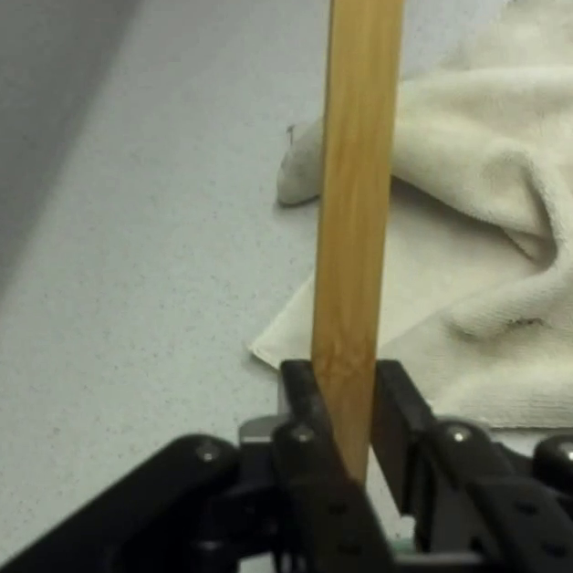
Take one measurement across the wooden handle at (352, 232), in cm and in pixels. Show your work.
Physical size ≈ 1.5 cm
Edge pixels: (318, 230), (384, 235)
Apparent size = √((384 − 318)² + (235 − 230)²) = 66 px
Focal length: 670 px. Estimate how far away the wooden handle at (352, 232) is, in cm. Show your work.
Distance from the camera = focal length × physical size ÷ apparent size = 670 × 1.5 ÷ 66 = 15.2 cm
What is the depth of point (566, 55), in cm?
36.1
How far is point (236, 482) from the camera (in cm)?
11.9
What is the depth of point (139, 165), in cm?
50.0
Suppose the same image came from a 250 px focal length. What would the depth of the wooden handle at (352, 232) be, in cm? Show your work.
Distance from the camera = focal length × physical size ÷ apparent size = 250 × 1.5 ÷ 66 = 5.7 cm
